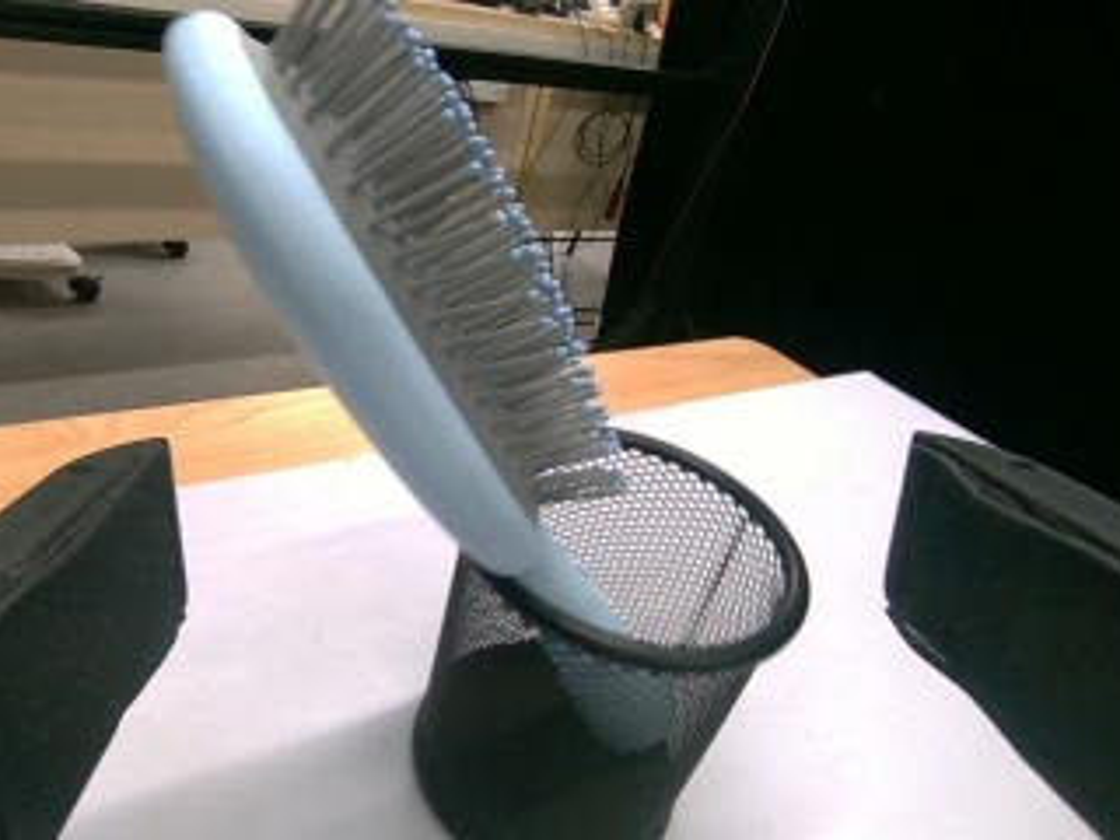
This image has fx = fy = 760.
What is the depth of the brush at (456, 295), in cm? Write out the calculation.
True size ≈ 3.8 cm
Edges: (318, 374), (537, 249)
Apparent size = √((537 - 318)² + (374 - 249)²) = 252 px
Depth = focal length · true size / apparent size = 760 · 3.8 / 252 = 11.5 cm
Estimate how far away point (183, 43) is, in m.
0.101
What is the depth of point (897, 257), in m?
1.259
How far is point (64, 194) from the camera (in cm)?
120.0
